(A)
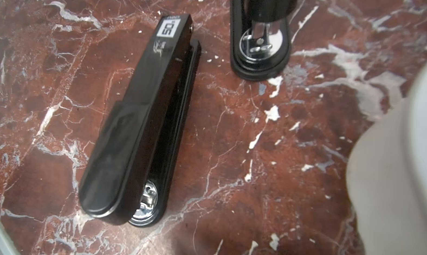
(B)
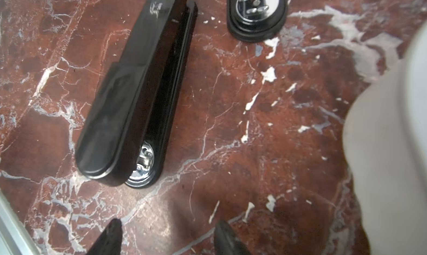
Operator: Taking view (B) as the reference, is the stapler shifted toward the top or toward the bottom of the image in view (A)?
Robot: toward the bottom
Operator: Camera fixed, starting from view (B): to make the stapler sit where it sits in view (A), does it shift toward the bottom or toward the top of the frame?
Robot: toward the bottom
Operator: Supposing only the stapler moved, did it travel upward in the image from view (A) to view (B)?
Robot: yes
